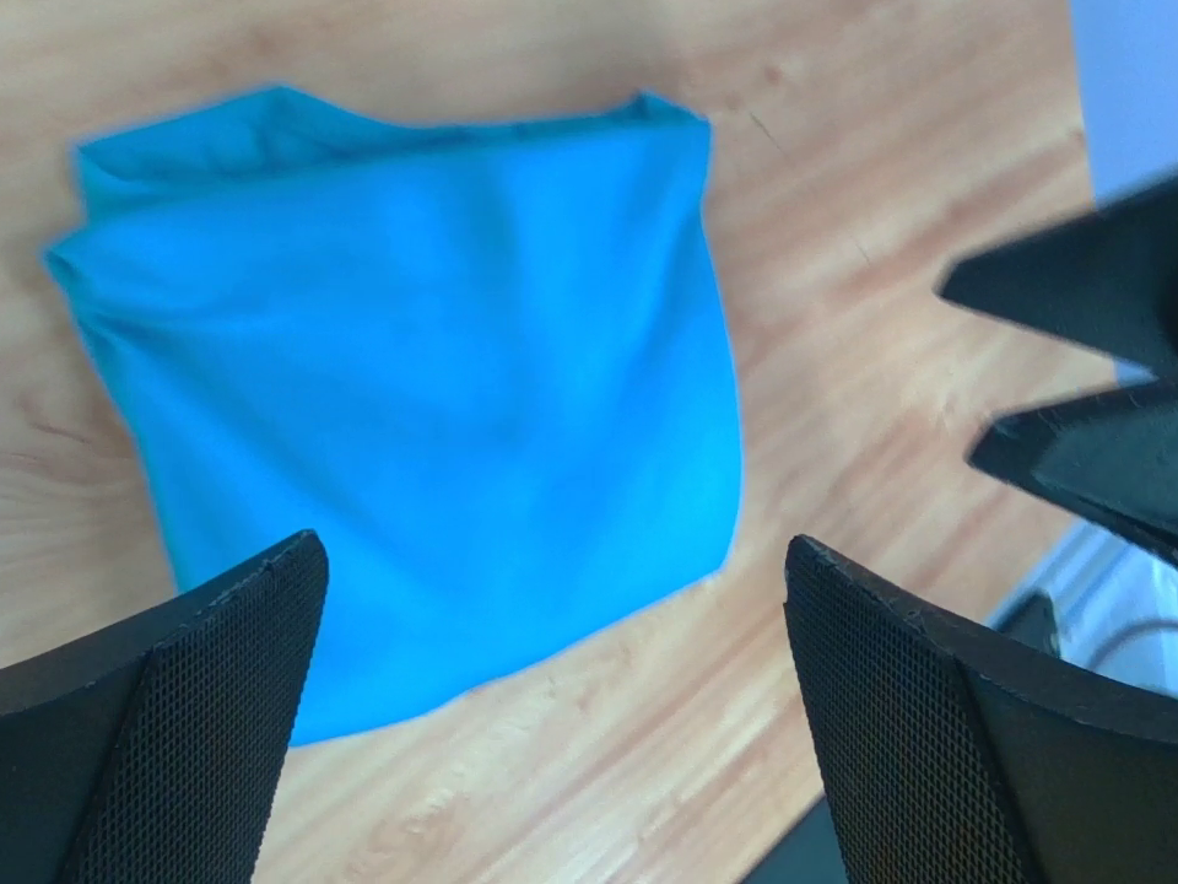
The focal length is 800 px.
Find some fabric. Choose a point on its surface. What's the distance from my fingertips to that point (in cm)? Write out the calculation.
Where the fingertips would meet: at (552, 551), depth ≈ 14.9 cm
Fabric: at (401, 323), depth ≈ 25.6 cm
Forward = object depth - fingertip depth = 25.6 - 14.9 = 10.7 cm
Right of the fingertips ≈ -4.9 cm
Down from the fingertips ≈ -5.9 cm
Total distance = √(forward² + right² + down²) = √(10.7² + (-4.9)² + (-5.9)²) = 13.2 cm
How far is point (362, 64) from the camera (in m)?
0.266
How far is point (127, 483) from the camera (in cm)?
24.6
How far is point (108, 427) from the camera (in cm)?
24.1
